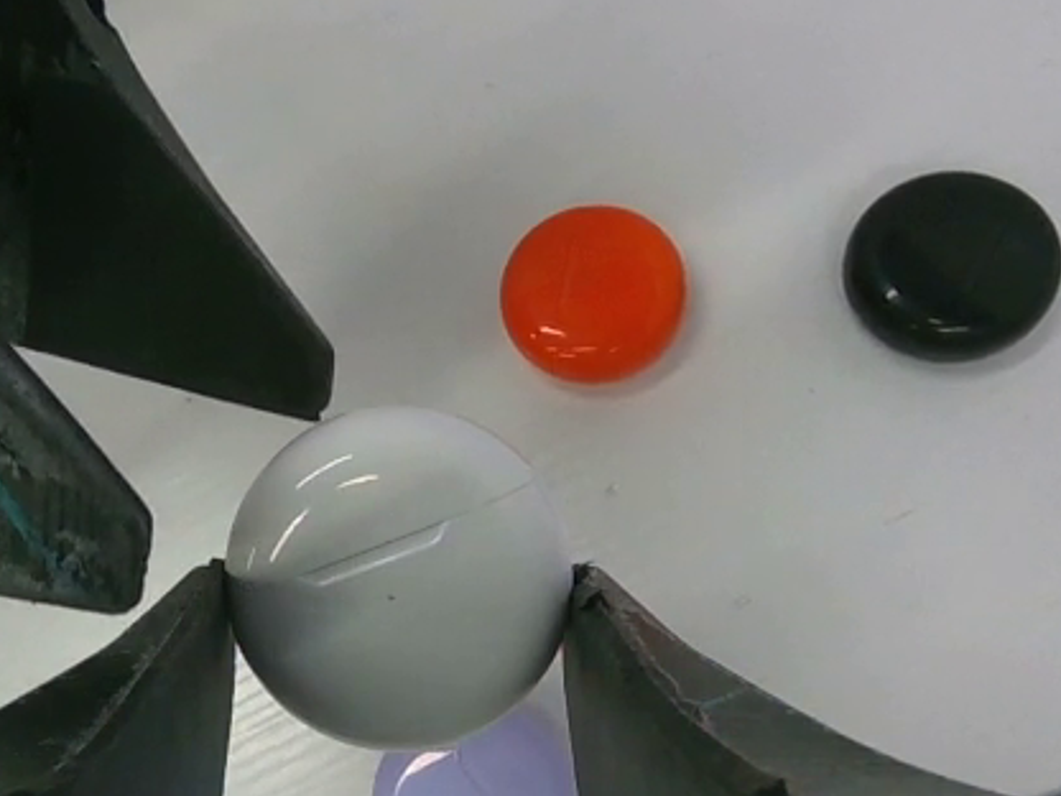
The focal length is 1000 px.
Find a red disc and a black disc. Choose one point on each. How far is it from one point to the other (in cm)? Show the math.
Red disc: pixel (595, 284), depth ~ 25.8 cm
Black disc: pixel (957, 253), depth ~ 23.9 cm
Offset in the image plane ~ 8.5 cm
Depth offset = 25.8 - 23.9 = 1.9 cm
Total distance = sqrt(offset in the image plane**2 + depth offset**2) = sqrt(8.5**2 + 1.9**2) = 8.7 cm
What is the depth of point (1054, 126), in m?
0.260
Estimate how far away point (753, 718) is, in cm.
9.0
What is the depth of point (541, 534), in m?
0.134
